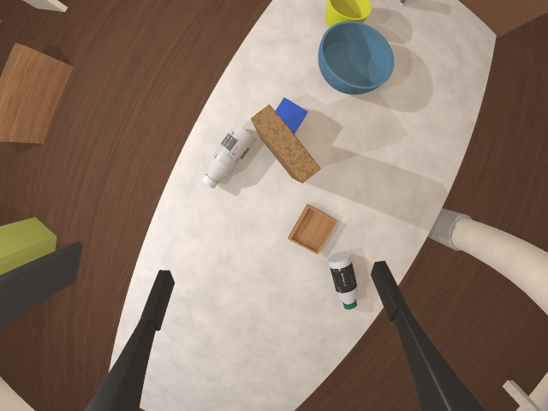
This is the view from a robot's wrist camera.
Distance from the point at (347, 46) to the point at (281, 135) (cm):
33 cm
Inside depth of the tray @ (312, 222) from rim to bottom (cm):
1 cm
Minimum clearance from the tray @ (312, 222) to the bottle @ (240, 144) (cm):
15 cm
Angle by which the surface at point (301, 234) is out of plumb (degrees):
90 degrees
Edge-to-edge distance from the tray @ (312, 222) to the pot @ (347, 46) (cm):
23 cm
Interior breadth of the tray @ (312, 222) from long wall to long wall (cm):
6 cm
